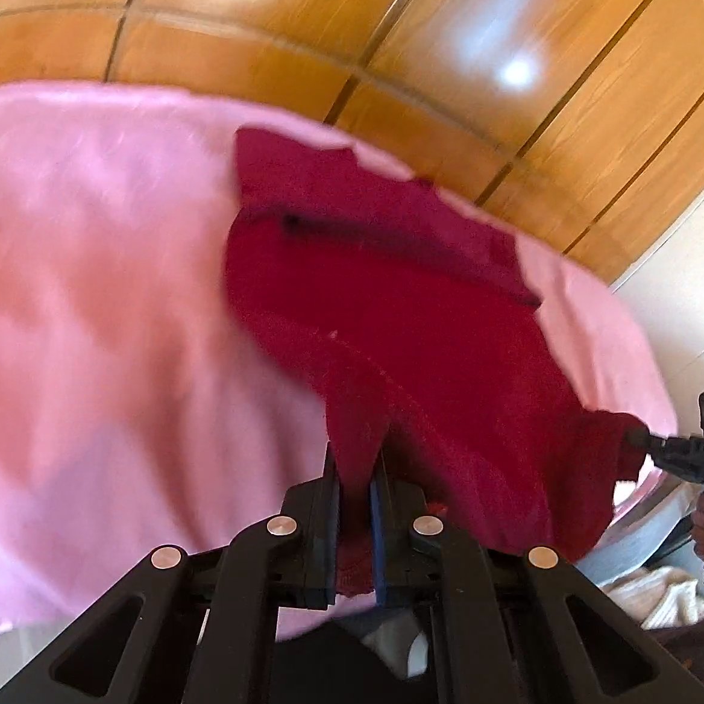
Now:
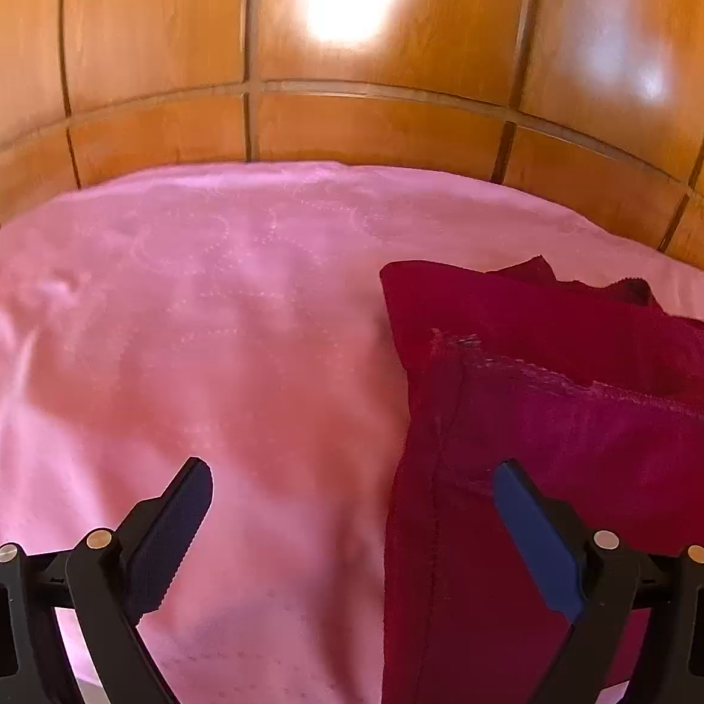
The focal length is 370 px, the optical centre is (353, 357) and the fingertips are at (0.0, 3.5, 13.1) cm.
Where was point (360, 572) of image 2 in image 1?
[190, 409]
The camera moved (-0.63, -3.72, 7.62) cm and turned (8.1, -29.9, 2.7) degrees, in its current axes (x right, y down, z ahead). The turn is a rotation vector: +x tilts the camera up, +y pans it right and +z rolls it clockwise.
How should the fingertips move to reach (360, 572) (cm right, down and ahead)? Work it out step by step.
Same point in image 1: (190, 409)
Lens distortion: too large to triangulate
Estimated depth ~ 15.4 cm
Right of the camera ~ 0.3 cm
Down from the camera ~ 10.1 cm
From the fingertips = (right, down, depth) - fingertips = (0.3, 10.1, 15.4) - (0.0, 3.5, 13.1) = (0.3, 6.6, 2.3) cm
If I closed now, would that point be between the fingertips? no
